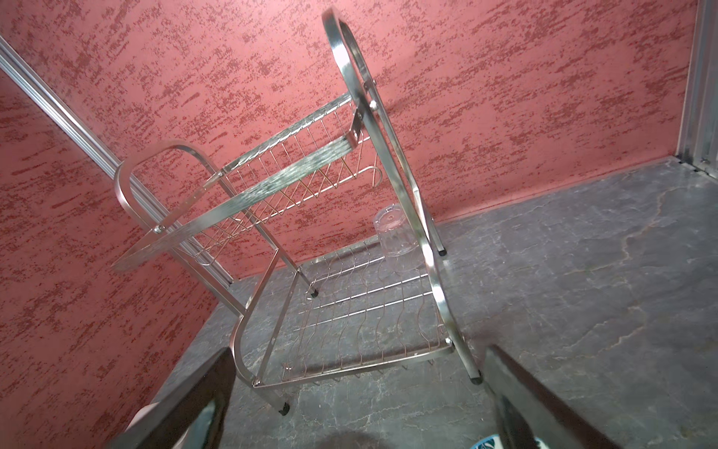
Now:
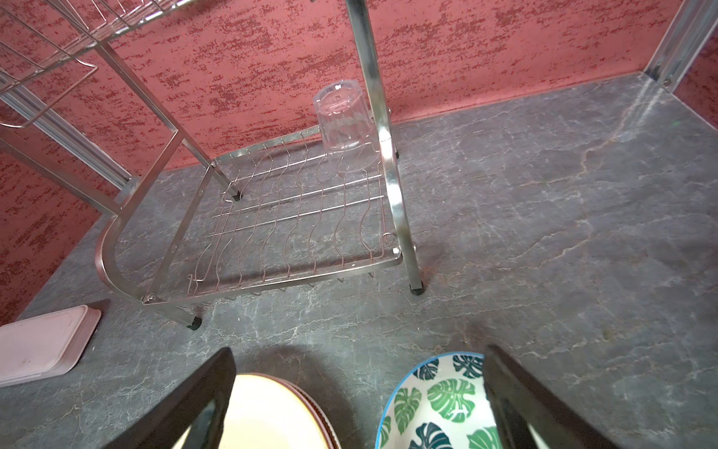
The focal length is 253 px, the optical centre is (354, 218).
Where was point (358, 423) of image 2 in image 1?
out of view
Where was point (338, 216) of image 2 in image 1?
[399, 309]
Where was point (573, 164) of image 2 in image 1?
[614, 251]
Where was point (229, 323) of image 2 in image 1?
[312, 410]
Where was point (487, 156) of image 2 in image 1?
[528, 248]
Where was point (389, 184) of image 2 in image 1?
[433, 286]
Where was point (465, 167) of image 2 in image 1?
[508, 259]
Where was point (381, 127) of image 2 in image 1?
[423, 243]
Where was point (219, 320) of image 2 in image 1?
[304, 407]
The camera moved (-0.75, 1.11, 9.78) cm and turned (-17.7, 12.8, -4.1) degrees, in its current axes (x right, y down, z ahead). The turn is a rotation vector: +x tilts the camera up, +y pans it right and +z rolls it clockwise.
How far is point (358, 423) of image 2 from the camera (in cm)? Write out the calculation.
Match in image 1: out of view, so can't triangulate
Depth ≈ 24.1 cm
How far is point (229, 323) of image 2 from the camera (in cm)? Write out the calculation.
Match in image 1: (312, 410)
Lens distortion: small, but non-square pixels can throw off triangulation
Depth ≈ 34.3 cm
